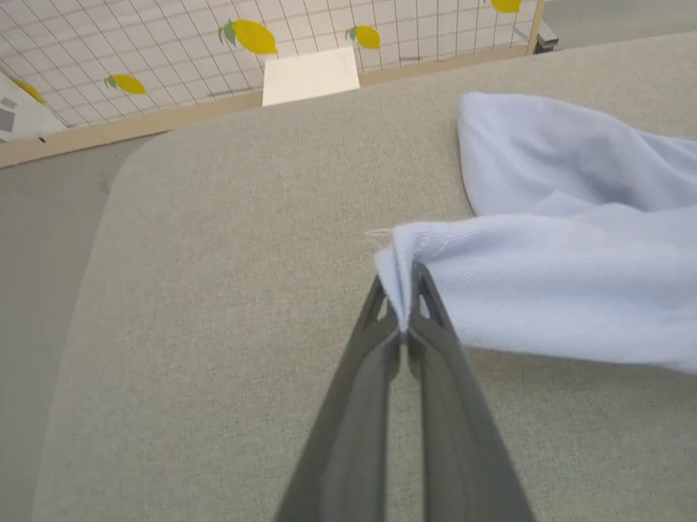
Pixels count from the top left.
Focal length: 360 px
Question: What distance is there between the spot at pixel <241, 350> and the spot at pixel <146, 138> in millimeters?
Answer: 959 millimeters

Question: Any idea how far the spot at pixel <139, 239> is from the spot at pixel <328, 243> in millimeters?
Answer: 204 millimeters

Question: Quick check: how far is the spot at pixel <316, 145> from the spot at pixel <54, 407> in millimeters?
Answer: 342 millimeters

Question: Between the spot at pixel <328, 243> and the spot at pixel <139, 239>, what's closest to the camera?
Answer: the spot at pixel <328, 243>

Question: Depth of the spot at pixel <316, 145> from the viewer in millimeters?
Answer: 383 millimeters

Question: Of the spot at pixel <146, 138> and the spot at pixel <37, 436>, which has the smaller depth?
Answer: the spot at pixel <37, 436>

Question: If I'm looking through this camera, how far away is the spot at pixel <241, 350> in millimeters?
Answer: 295 millimeters

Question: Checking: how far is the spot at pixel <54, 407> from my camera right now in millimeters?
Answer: 333 millimeters

